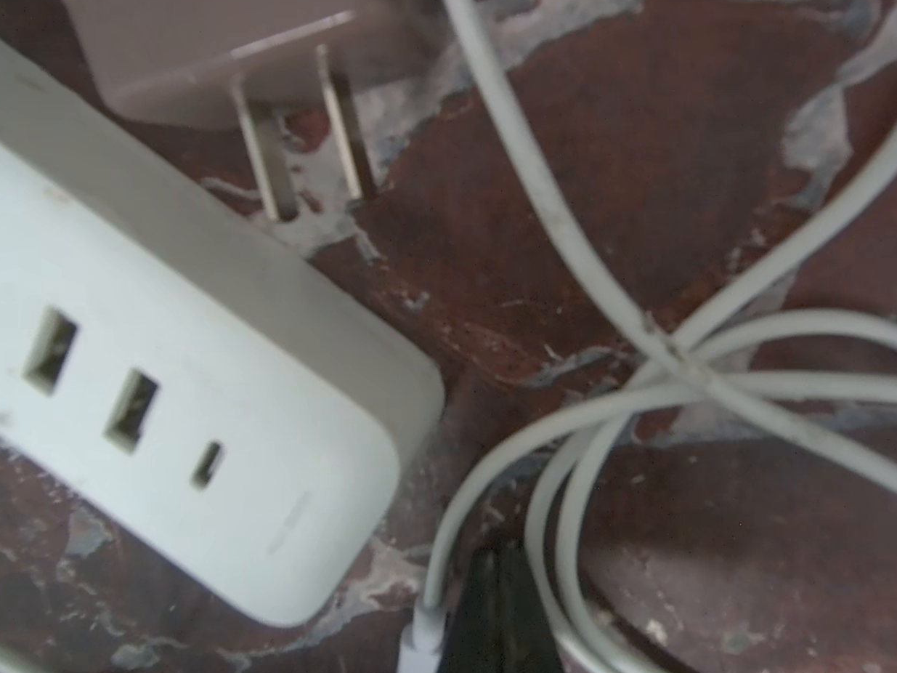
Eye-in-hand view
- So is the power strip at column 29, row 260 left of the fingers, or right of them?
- left
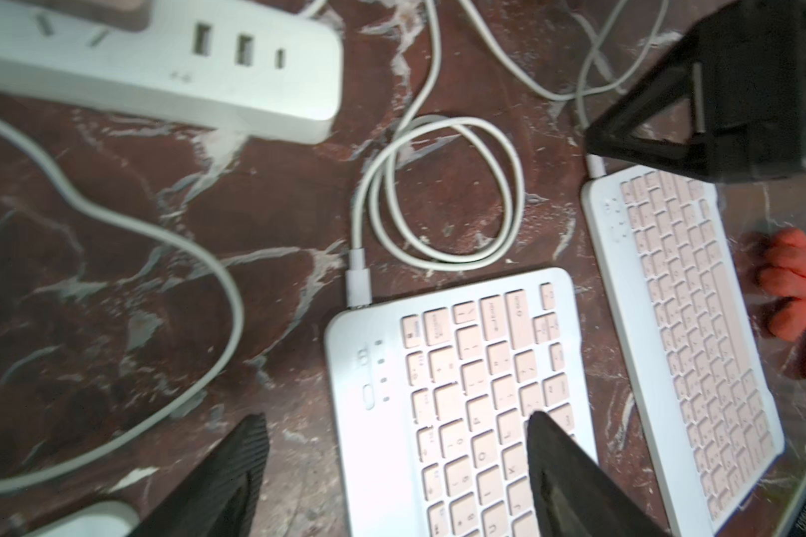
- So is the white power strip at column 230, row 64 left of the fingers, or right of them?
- left
